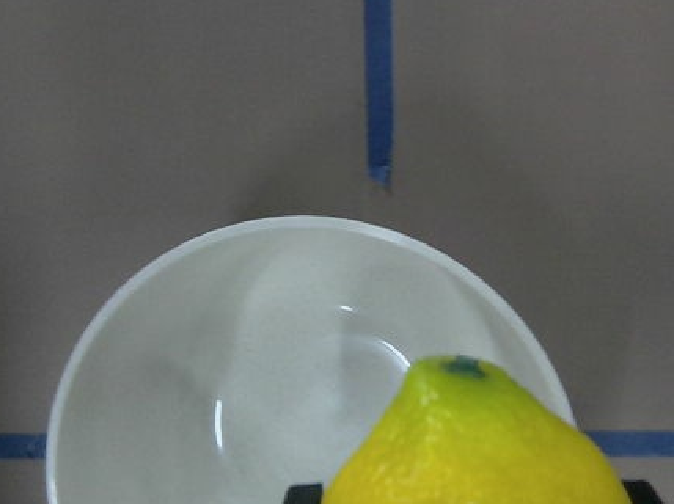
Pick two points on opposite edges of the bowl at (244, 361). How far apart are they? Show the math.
True size ≈ 14.1 cm
Edges: (47, 496), (482, 281)
Apparent size = sqrt((482 - 47)^2 + (496 - 281)^2) = 485 px
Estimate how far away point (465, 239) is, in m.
0.266
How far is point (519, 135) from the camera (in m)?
0.262
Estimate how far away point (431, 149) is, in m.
0.264
